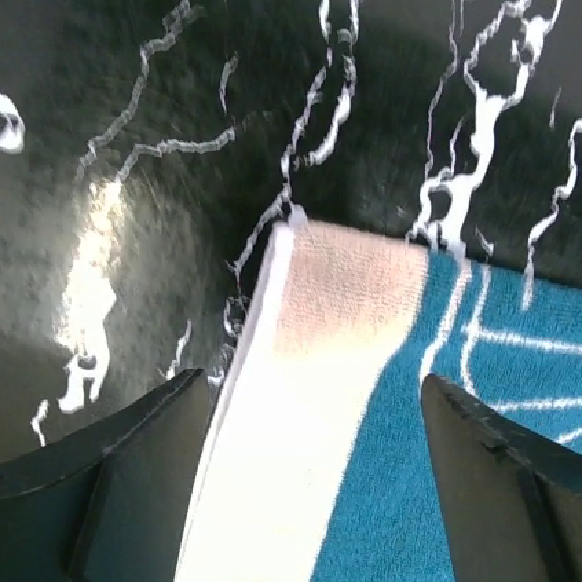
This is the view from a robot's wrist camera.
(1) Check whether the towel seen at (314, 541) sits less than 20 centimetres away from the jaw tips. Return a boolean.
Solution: True
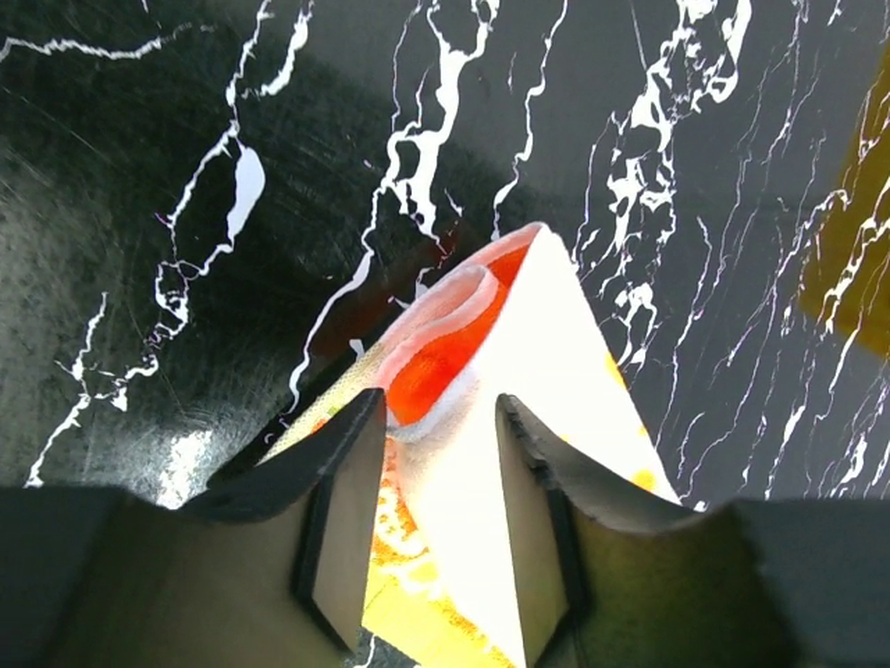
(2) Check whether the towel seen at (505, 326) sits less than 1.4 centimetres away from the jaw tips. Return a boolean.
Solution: False
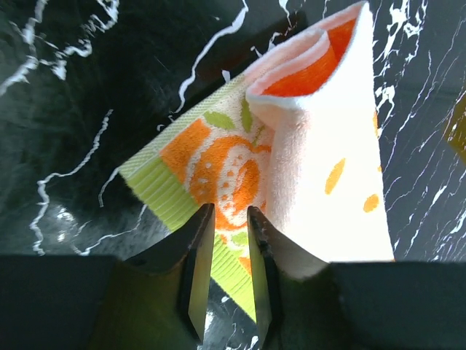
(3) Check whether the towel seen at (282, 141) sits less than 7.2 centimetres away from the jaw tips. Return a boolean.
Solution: True
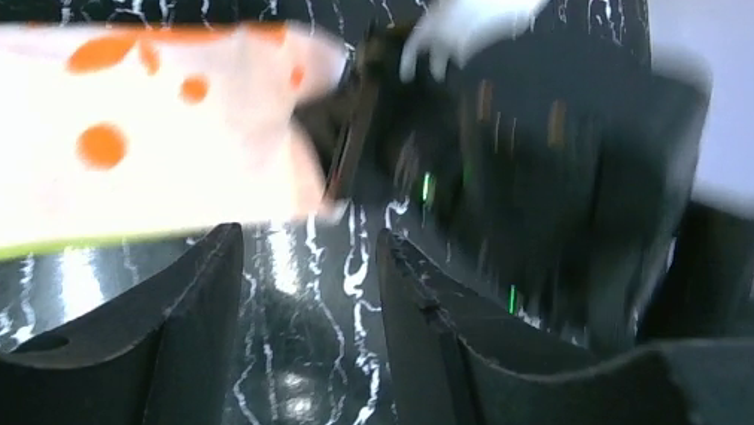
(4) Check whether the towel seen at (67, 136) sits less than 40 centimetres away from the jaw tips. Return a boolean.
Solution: True
